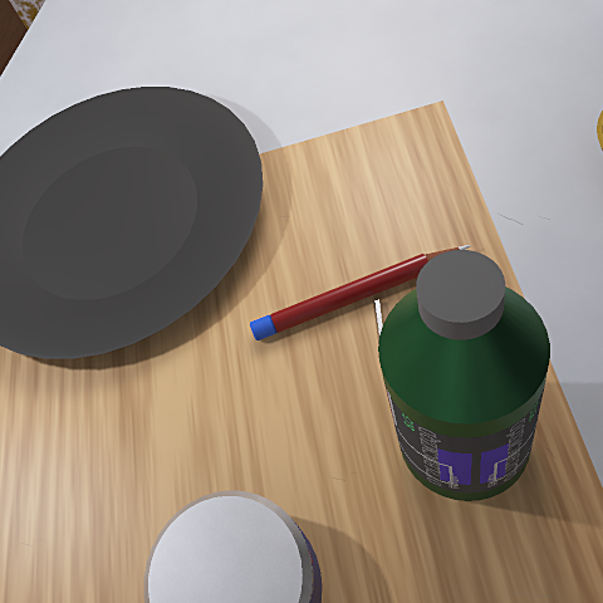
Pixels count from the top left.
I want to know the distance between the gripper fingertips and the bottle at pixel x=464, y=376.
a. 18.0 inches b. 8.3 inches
b. 8.3 inches
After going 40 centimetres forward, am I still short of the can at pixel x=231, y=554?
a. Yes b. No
b. No
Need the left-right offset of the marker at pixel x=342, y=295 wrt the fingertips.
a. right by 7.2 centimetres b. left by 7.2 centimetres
a. right by 7.2 centimetres
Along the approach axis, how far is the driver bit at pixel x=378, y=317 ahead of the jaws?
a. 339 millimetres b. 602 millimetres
a. 339 millimetres
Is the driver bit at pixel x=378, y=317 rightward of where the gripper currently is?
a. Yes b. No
a. Yes
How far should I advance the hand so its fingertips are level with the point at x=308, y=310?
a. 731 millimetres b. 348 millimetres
b. 348 millimetres
